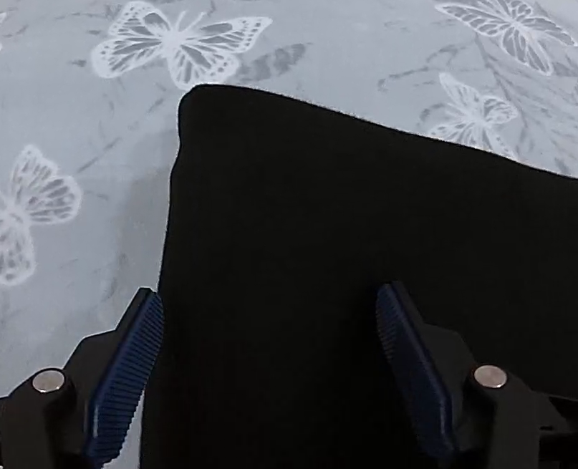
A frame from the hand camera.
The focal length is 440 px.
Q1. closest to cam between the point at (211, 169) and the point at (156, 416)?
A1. point at (156, 416)

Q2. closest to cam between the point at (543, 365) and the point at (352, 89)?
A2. point at (543, 365)

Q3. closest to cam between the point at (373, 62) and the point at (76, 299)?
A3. point at (76, 299)

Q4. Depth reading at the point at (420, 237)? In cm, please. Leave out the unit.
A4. 14.6

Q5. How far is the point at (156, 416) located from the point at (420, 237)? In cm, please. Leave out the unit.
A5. 10.2

